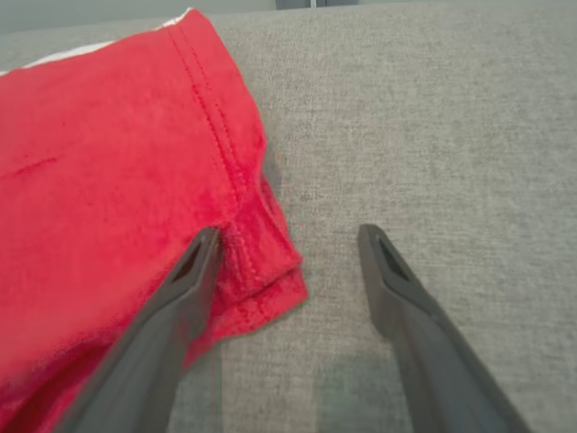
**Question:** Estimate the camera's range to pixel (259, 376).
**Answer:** 9.1 cm.

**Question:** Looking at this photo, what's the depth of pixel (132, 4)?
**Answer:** 47.6 cm.

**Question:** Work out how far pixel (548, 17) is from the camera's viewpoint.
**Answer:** 15.8 cm.

